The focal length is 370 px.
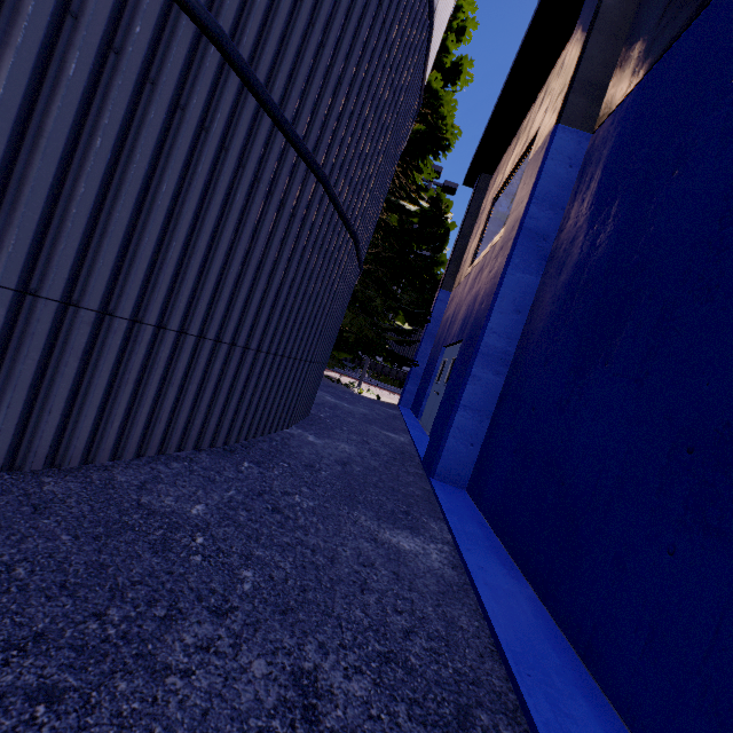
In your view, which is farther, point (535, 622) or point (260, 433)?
point (260, 433)

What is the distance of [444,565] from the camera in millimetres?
2705

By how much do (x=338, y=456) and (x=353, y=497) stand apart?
1.21m

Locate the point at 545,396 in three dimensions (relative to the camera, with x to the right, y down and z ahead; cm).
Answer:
(174, 29, 355)

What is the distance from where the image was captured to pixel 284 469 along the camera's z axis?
11.5 feet

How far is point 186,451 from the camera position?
310 centimetres

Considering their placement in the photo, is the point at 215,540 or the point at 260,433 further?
the point at 260,433

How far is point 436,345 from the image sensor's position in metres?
13.5

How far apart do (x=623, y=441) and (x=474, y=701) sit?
1.67m

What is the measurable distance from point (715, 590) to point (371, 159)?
493 centimetres

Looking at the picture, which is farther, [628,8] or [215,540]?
[628,8]

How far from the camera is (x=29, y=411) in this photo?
2.01m

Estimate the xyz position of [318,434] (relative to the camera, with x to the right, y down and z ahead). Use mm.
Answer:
(-695, 997, 5359)

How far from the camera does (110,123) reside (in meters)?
1.93

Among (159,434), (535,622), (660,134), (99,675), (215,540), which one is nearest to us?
(99,675)

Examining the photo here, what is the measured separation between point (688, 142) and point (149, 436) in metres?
4.56

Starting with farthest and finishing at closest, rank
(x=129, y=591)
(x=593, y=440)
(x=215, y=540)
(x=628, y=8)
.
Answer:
(x=628, y=8)
(x=593, y=440)
(x=215, y=540)
(x=129, y=591)

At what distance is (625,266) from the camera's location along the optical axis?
2967 mm

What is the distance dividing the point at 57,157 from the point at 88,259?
0.49 meters

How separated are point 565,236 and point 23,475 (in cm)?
548

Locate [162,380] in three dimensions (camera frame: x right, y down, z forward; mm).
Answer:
(-1488, 104, 2668)

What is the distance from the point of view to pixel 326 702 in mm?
1333

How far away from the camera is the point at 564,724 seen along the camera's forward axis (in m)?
1.56
